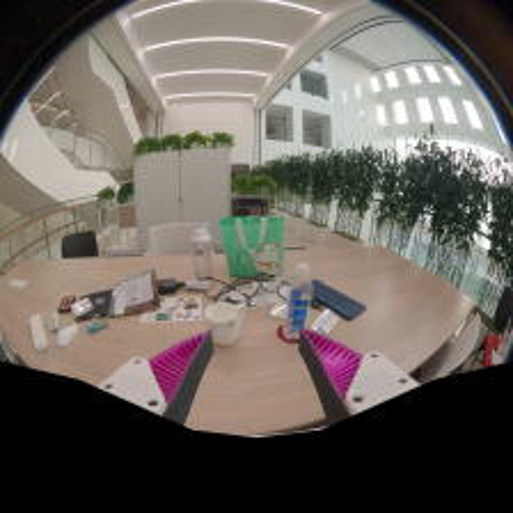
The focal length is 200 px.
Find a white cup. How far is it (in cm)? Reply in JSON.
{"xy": [227, 324], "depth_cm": 44.9}
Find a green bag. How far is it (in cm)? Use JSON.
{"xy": [253, 241], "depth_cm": 81.9}
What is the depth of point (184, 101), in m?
6.030
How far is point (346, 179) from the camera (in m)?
2.861
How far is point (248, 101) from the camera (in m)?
6.653
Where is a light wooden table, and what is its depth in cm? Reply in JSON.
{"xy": [253, 379], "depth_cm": 38.3}
